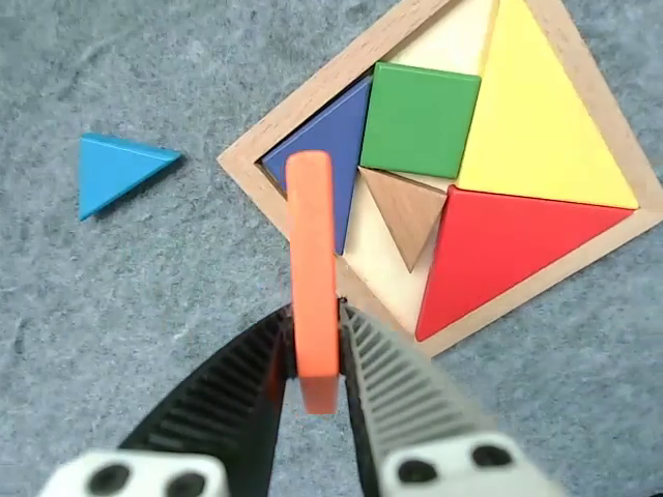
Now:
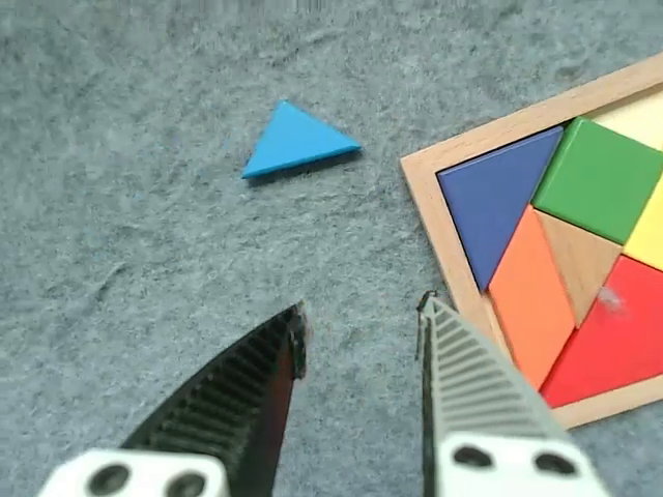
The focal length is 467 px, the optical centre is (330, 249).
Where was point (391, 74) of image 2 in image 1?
[181, 68]
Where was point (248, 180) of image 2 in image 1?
[92, 216]
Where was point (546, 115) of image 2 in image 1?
[343, 72]
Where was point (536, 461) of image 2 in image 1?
on the gripper
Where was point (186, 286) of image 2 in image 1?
[85, 321]
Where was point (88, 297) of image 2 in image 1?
[8, 353]
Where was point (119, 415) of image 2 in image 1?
[86, 430]
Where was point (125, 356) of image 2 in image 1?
[65, 388]
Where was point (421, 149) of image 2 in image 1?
[240, 137]
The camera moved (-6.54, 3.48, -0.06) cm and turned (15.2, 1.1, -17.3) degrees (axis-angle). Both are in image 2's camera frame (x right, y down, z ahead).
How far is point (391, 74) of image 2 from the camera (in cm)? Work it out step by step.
Match in image 1: (181, 68)
Lens distortion: small
With the camera's turn undone = (181, 68) rotated by (-15.2, -1.1, 17.3) degrees = (221, 164)
Shift in x = 221 - 391 = -170 px
Pixels from centre = 221 - 330 = -109 px
Depth = (focal length * move right - pixels from centre * move ahead) / shift = (467 * (-6.54) - (-109) * (-0.06)) / (-170) = (-3054.18 - 6.54) / (-170) = -3060.72 / (-170) = 18.0 cm
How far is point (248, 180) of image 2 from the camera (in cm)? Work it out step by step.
Match in image 1: (92, 216)
Lens distortion: small
With the camera's turn undone = (92, 216) rotated by (-15.2, -1.1, 17.3) degrees = (84, 267)
Shift in x = 84 - 248 = -164 px
Pixels from centre = 84 - 330 = -246 px
Depth = (focal length * move right - pixels from centre * move ahead) / shift = (467 * (-6.54) - (-246) * (-0.06)) / (-164) = (-3054.18 - 14.76) / (-164) = -3068.94 / (-164) = 18.7 cm
